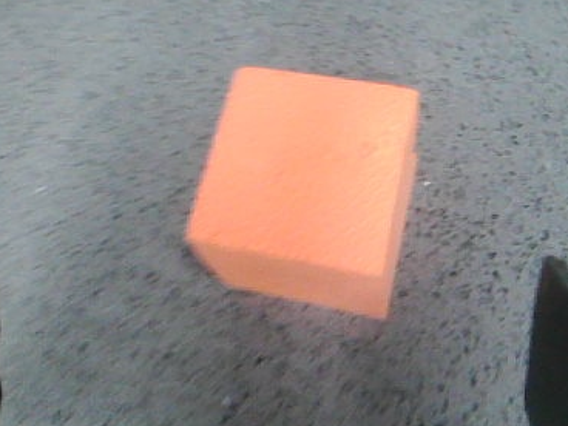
For pixel 323,281 versus pixel 27,76, closer to the camera is pixel 323,281.
From the viewpoint of this photo, pixel 354,48 is 29.8 centimetres away.
Seen from the camera, pixel 199,150 lies at a depth of 29.3 centimetres.
The segment joining pixel 465,144 and pixel 199,150 has a length of 10.0 centimetres.
Measured from the camera, pixel 172,53 is 30.7 centimetres away.
Pixel 40,77 is at a depth of 31.0 centimetres.
The range from the camera to pixel 465,144 is 28.1 centimetres.
Going straight from pixel 27,76 to pixel 40,77 covers 0.6 centimetres.
